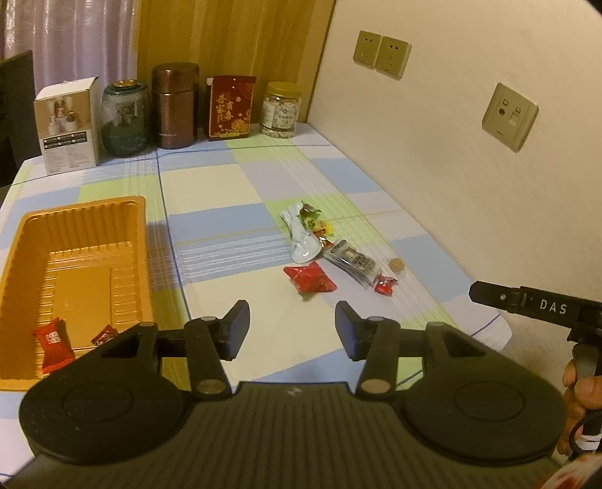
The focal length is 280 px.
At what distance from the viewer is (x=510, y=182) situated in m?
0.357

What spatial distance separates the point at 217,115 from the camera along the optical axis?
1.991 ft

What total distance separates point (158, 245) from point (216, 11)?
1.836 feet

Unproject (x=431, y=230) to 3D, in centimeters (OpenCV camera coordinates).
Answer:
(28.7, -1.5, 53.3)

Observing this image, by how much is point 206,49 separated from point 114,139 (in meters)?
0.308

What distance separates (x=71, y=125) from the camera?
0.405 metres

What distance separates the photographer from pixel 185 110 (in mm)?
557

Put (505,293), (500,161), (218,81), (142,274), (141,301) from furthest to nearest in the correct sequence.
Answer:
(218,81)
(500,161)
(142,274)
(141,301)
(505,293)

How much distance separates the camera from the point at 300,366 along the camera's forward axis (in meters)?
0.298

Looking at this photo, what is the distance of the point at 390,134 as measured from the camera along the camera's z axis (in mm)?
575

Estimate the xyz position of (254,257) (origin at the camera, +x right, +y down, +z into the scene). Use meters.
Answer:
(-0.055, 0.028, 0.408)

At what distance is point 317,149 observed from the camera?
714 millimetres

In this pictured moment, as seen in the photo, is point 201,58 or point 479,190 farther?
point 201,58

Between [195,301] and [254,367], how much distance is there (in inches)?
4.50

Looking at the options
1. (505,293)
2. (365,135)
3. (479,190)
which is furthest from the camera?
(365,135)

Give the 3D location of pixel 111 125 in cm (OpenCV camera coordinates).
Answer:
(-39.4, -24.5, 48.3)

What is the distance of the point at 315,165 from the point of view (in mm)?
649

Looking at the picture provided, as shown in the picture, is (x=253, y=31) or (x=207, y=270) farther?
(x=253, y=31)

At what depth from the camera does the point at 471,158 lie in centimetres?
41.5

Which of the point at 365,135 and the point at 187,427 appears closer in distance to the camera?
the point at 187,427

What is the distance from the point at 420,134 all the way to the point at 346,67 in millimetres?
297

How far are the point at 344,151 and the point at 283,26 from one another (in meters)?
0.390

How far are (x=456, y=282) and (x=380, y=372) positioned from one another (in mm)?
469
